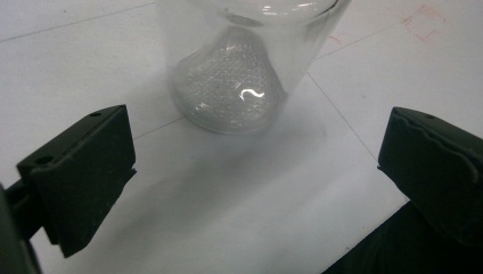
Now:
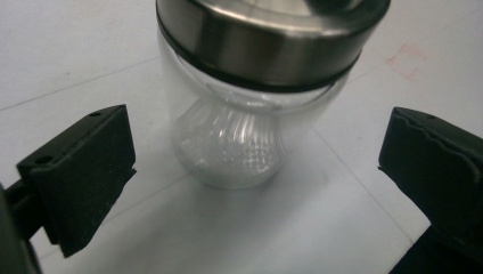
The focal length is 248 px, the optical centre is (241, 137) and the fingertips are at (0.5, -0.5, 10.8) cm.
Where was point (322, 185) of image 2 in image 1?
[321, 138]
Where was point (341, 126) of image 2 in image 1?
[345, 82]
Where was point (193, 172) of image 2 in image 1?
[188, 116]
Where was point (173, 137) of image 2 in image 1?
[170, 80]
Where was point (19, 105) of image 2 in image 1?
[15, 39]
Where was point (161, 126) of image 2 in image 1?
[158, 69]
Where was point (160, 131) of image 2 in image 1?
[156, 74]
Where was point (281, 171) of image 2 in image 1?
[278, 120]
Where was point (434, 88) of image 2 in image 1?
[450, 52]
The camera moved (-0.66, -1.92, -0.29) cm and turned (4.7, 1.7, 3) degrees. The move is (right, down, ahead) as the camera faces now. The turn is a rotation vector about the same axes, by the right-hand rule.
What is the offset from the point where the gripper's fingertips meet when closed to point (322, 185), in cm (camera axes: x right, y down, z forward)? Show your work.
Same point in image 1: (321, 138)
Lens distortion: small
With the camera's turn undone = (321, 138) rotated by (-4.7, -1.7, -3) degrees = (314, 154)
Disparity in y = 154 − 185 = -31 px
Pixels from centre = 154 − 137 = 17 px
Depth = (focal length × move down − pixels from centre × move ahead) ÷ disparity = (248 × (-1.92) − 17 × (-0.29)) ÷ (-31) = (-476.16 − (-4.93)) ÷ (-31) = -471.23 ÷ (-31) = 15.2 cm
Right of the camera = (x − centre x) × depth ÷ focal length = (322 − 241) × 15.2 ÷ 248 = 5.0 cm
Down from the camera = (y − centre y) × depth ÷ focal length = (185 − 137) × 15.2 ÷ 248 = 2.9 cm
From the fingertips = (right, down, depth) − fingertips = (5.0, 2.9, 15.2) − (0.5, -0.5, 10.8) = (4.5, 3.4, 4.4) cm
Between the fingers? no
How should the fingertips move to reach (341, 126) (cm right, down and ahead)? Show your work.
Same point in image 1: (345, 82)
Lens distortion: small
With the camera's turn undone = (345, 82) rotated by (-4.7, -1.7, -3) degrees = (333, 99)
Disparity in y = 99 − 126 = -27 px
Pixels from centre = 99 − 137 = -38 px
Depth = (focal length × move down − pixels from centre × move ahead) ÷ disparity = (248 × (-1.92) − (-38) × (-0.29)) ÷ (-27) = (-476.16 − 11.02) ÷ (-27) = -487.18 ÷ (-27) = 18.0 cm
Right of the camera = (x − centre x) × depth ÷ focal length = (341 − 241) × 18.0 ÷ 248 = 7.3 cm
Down from the camera = (y − centre y) × depth ÷ focal length = (126 − 137) × 18.0 ÷ 248 = -0.8 cm
From the fingertips = (right, down, depth) − fingertips = (7.3, -0.8, 18.0) − (0.5, -0.5, 10.8) = (6.8, -0.3, 7.2) cm
Between the fingers? no
